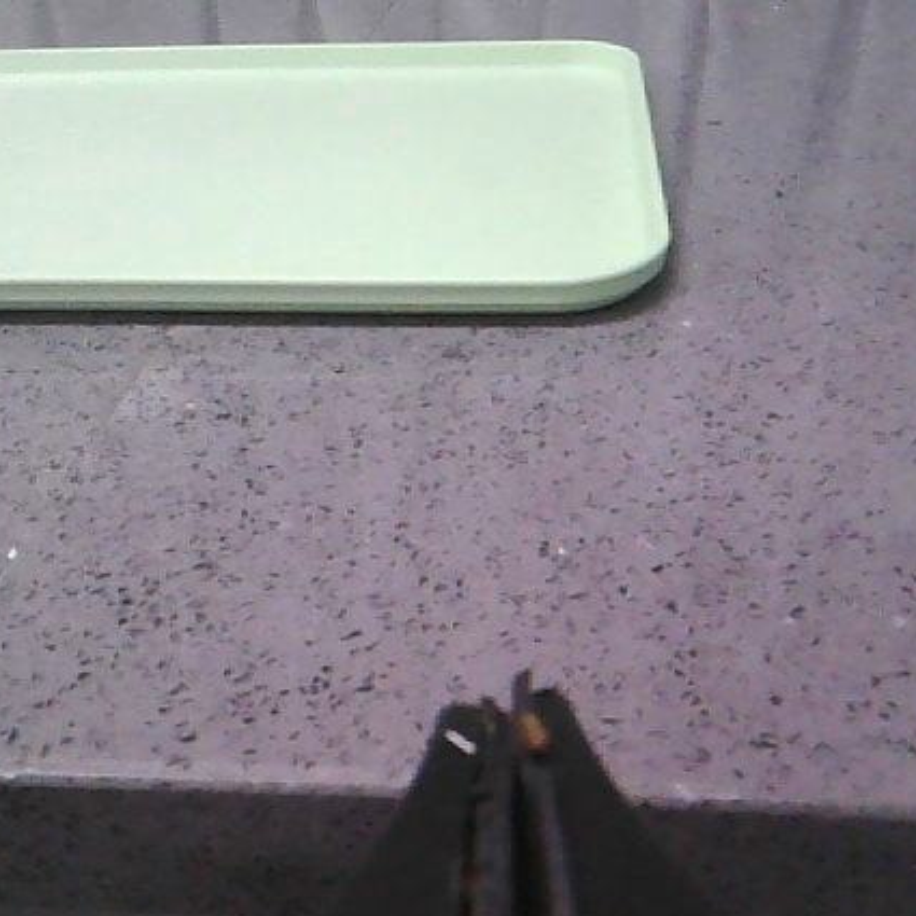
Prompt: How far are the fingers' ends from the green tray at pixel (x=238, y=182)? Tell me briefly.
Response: 32.7cm from the fingertips.

